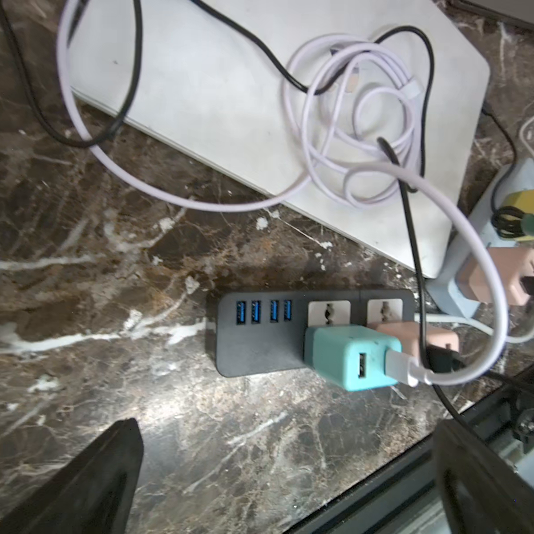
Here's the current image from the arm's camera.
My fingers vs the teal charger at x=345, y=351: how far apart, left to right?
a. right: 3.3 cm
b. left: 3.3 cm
a.
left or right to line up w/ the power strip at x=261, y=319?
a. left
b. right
a.
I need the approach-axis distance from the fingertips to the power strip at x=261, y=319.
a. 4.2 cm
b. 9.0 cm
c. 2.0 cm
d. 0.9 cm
b.
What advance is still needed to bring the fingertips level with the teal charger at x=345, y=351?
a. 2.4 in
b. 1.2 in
a.
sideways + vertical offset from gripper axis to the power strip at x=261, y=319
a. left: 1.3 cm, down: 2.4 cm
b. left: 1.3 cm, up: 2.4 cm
a.
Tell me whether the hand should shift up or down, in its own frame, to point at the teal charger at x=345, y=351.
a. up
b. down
b.
